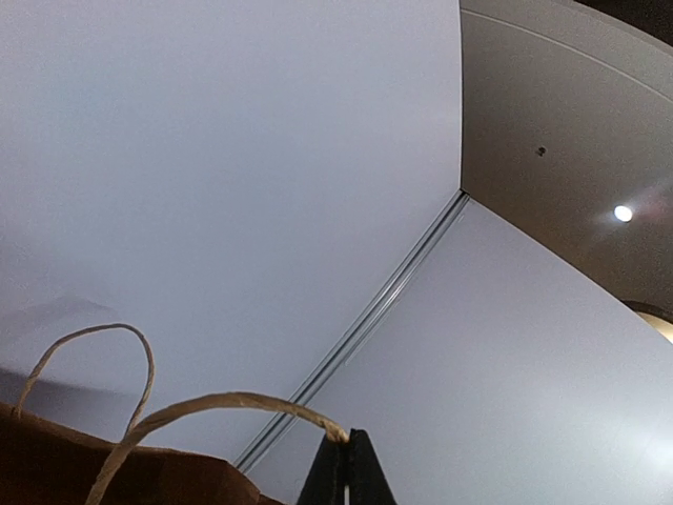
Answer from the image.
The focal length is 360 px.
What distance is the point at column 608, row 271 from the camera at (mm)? 2090 millimetres.
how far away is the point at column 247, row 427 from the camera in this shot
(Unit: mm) 655 millimetres.
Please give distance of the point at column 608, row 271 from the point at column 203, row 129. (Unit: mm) 2755 millimetres.
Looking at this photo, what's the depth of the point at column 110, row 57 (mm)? 157 millimetres.
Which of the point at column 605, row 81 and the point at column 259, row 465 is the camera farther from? The point at column 605, row 81.
